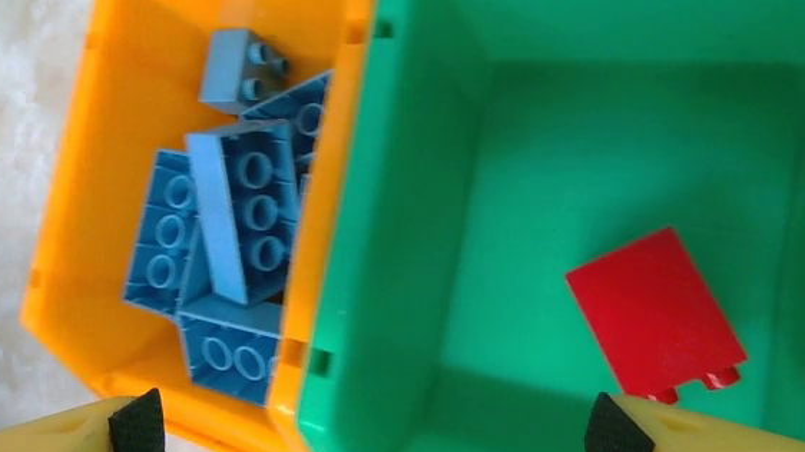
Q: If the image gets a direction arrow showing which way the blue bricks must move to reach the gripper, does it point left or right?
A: Right.
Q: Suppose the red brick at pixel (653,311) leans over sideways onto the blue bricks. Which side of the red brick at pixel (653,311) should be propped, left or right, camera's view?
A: Left.
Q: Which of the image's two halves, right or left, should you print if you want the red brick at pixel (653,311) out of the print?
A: Left.
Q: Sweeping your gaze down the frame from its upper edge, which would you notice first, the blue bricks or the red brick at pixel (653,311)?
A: The blue bricks.
